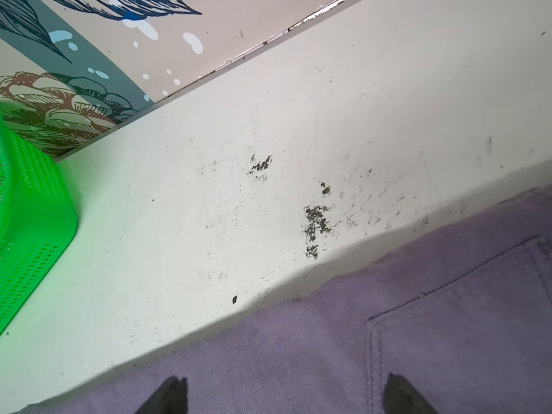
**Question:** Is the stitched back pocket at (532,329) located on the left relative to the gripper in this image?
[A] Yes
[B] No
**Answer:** B

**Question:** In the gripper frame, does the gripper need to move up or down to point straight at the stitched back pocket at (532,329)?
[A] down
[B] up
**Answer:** A

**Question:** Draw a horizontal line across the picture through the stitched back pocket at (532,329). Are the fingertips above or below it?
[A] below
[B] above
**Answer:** A

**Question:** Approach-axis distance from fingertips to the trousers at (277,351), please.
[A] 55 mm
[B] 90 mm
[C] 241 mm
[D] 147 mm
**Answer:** B

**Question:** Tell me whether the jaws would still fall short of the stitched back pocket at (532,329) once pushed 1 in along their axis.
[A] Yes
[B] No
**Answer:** A

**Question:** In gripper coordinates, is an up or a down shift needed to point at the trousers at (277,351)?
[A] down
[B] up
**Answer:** A

